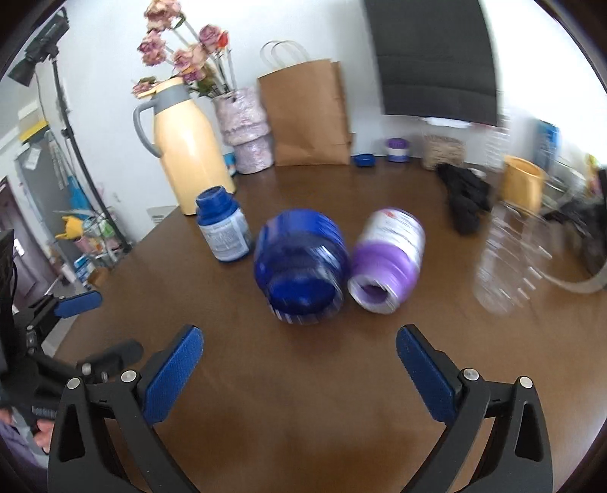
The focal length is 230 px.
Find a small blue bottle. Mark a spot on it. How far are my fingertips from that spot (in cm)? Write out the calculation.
Where the fingertips would meet: at (302, 321), depth ≈ 12.9 cm
Small blue bottle: at (222, 221), depth ≈ 27.9 cm
Forward = object depth - fingertip depth = 27.9 - 12.9 = 15.0 cm
Right of the fingertips ≈ -9.9 cm
Down from the fingertips ≈ -8.1 cm
Straight-line distance = √(forward² + right² + down²) = √(15.0² + (-9.9)² + (-8.1)²) = 19.7 cm
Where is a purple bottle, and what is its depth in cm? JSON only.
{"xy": [389, 252], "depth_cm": 19.3}
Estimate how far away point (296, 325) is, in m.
0.223
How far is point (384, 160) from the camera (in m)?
0.505
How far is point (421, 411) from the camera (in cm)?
13.3
